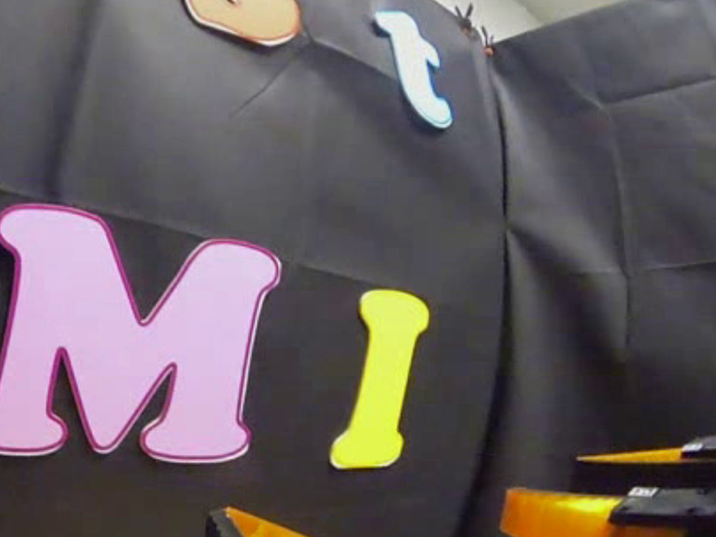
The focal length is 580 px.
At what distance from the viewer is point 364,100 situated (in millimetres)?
949

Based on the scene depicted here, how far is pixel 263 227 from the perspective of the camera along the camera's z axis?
2.479ft

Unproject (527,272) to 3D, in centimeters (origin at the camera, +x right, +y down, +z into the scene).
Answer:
(37.1, 0.9, 118.4)

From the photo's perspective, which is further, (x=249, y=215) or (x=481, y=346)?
(x=481, y=346)

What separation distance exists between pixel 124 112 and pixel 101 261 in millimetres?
215

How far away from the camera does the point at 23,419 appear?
51.5cm

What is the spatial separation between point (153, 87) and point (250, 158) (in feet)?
0.56

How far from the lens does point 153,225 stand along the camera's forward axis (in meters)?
0.64

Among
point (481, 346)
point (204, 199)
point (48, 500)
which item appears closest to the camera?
point (48, 500)

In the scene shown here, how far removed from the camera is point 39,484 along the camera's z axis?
530 mm

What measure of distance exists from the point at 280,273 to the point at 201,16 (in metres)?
0.43

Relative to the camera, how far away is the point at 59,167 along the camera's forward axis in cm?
56.9

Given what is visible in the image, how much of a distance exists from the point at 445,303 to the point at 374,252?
199 mm

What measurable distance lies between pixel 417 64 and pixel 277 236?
1.880 ft

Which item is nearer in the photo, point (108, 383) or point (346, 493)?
point (108, 383)

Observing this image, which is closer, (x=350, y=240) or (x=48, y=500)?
(x=48, y=500)

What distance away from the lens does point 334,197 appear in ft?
2.81

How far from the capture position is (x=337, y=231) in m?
0.85

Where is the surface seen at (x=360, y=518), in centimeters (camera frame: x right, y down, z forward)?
(4.4, 45.0, 86.9)

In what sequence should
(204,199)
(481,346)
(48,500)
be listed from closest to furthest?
(48,500) < (204,199) < (481,346)

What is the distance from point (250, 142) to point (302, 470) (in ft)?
1.71

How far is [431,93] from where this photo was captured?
3.618 feet

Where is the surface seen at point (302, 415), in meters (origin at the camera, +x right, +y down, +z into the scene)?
(-0.067, 0.228, 0.777)
